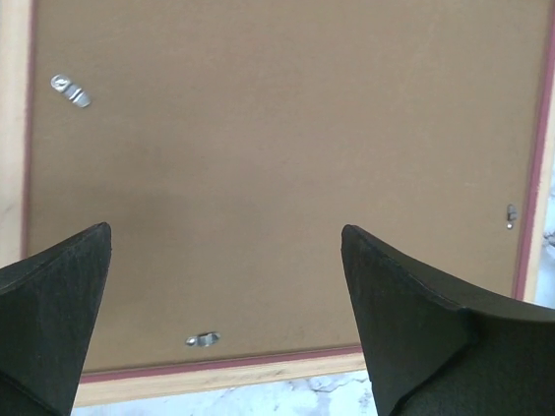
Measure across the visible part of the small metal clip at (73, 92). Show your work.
Real span ≈ 2.4 cm
Edge pixels: (53, 77), (88, 104)
Apparent span = √((88 - 53)² + (104 - 77)²) = 44 px
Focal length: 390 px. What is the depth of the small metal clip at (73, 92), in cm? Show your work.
Depth = focal length · real span / apparent span = 390 · 2.4 / 44 = 21.3 cm
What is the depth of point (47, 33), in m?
0.215
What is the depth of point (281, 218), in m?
0.274
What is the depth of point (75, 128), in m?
0.225
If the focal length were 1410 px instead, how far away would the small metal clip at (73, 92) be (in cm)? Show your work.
Depth = focal length · real span / apparent span = 1410 · 2.4 / 44 = 76.9 cm
